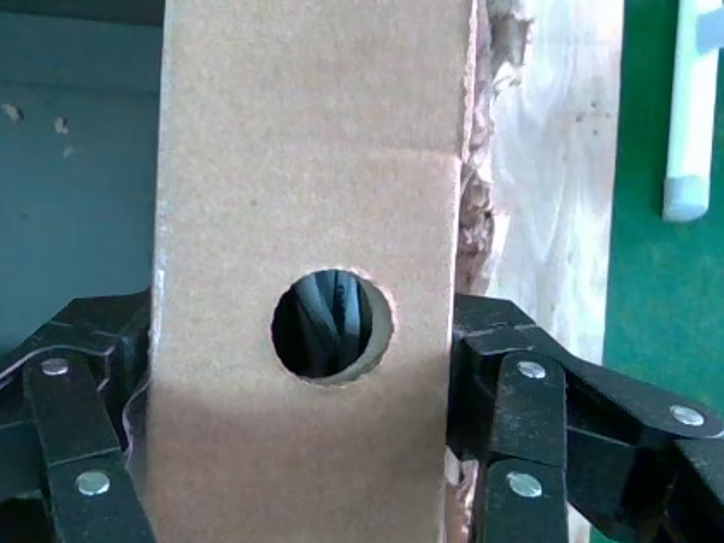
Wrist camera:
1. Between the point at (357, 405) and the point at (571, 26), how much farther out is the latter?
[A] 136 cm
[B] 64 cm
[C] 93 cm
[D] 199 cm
C
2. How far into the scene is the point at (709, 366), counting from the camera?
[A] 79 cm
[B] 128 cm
B
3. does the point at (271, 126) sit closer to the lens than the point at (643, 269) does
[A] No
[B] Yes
B
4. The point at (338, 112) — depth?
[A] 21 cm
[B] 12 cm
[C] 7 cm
B
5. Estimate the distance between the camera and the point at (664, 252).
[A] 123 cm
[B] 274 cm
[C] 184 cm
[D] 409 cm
A
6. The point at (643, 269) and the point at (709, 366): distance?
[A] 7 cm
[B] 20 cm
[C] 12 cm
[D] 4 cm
B
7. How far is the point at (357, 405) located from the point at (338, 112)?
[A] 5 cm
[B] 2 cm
A
